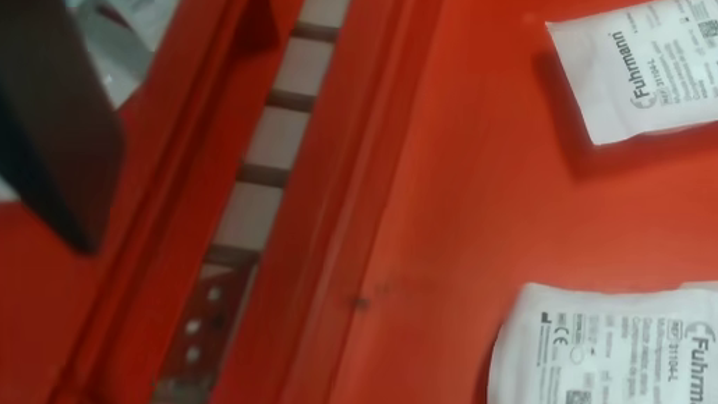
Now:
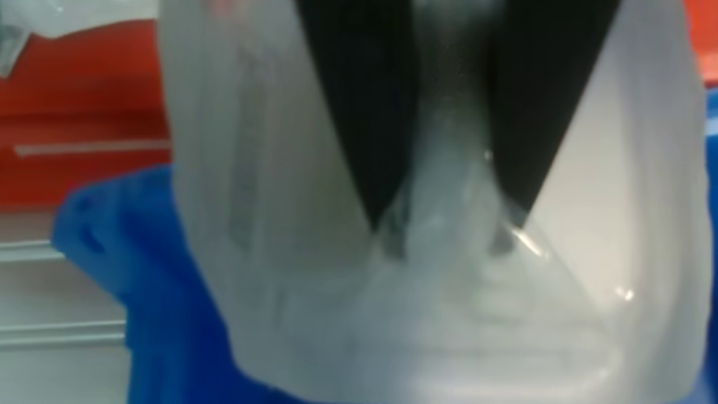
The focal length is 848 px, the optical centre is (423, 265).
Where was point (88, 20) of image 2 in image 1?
out of view
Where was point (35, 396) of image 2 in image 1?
out of view
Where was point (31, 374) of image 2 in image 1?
out of view
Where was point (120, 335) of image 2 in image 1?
out of view
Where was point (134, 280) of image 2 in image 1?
out of view
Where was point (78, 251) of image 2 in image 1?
out of view
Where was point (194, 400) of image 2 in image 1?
out of view
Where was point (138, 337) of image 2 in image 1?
out of view
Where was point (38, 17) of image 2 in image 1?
out of view
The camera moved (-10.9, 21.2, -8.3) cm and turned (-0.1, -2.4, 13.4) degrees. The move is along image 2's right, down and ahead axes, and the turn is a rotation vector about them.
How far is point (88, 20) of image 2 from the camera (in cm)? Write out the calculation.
Same point in image 1: out of view, so can't triangulate
Depth by eye: about 41.6 cm
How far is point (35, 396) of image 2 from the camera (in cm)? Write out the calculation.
Same point in image 1: out of view, so can't triangulate
Depth by eye: about 34.4 cm
